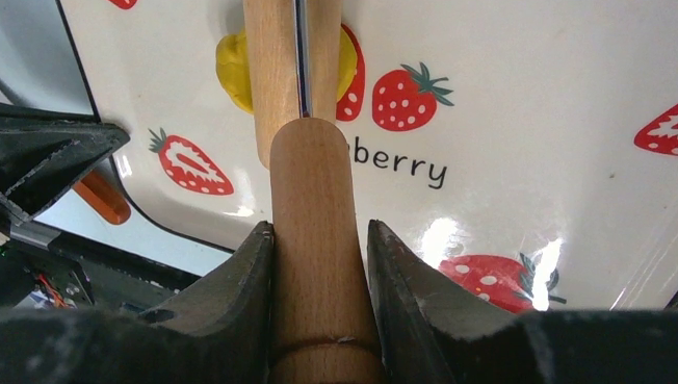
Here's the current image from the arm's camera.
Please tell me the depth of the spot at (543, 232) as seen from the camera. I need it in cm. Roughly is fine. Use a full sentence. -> The estimated depth of the spot at (543, 232) from the camera is 23 cm.
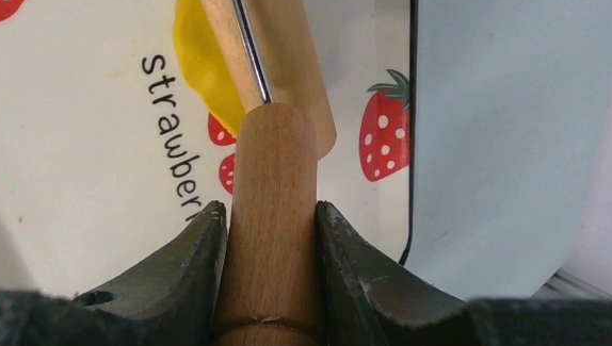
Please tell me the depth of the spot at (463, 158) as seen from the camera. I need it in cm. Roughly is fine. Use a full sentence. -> The estimated depth of the spot at (463, 158) from the camera is 41 cm.
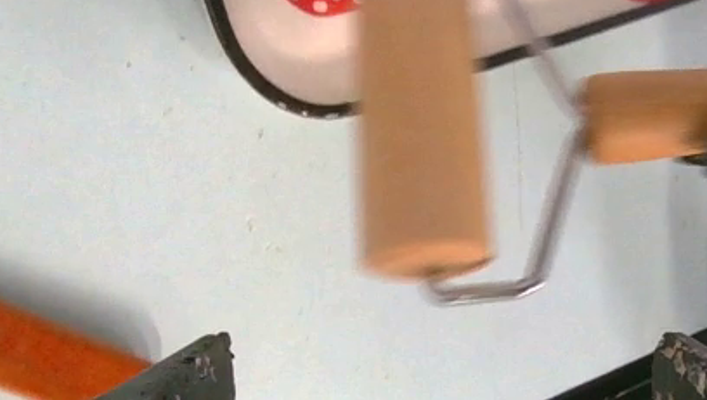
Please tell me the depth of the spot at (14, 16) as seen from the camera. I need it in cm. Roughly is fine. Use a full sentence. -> The estimated depth of the spot at (14, 16) from the camera is 25 cm.
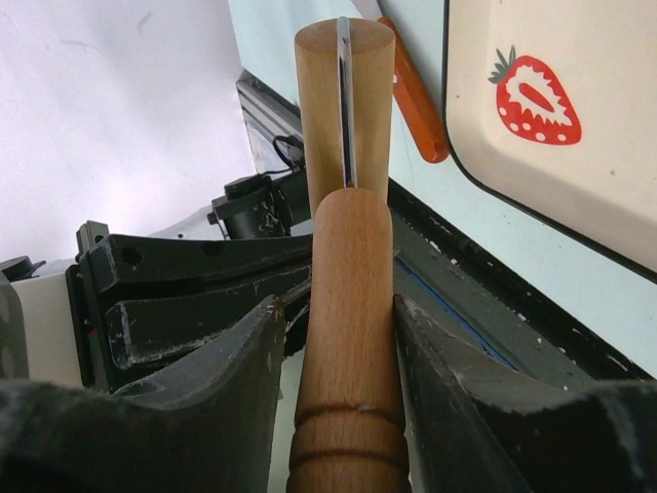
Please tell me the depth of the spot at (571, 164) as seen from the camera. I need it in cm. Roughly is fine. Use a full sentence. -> The estimated depth of the spot at (571, 164) from the camera is 24 cm.
